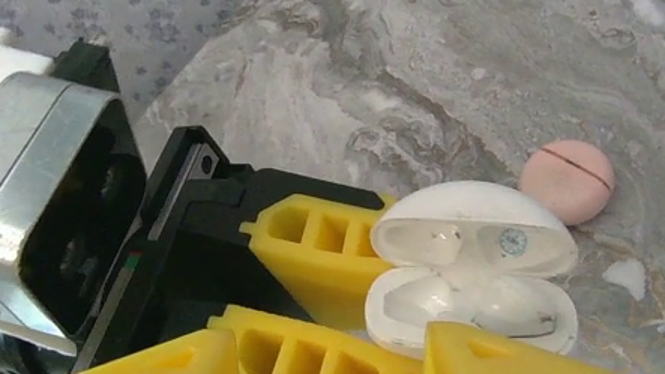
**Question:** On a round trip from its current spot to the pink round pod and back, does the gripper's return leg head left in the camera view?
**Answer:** yes

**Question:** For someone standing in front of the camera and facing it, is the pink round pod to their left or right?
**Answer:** left

